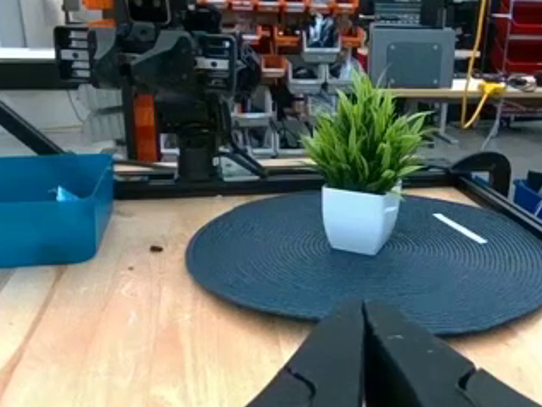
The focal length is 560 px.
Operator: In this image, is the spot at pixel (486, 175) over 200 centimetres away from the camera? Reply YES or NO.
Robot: NO
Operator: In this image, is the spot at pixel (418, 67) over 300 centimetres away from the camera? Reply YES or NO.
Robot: NO
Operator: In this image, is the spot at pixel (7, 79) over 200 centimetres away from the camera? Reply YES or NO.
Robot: YES
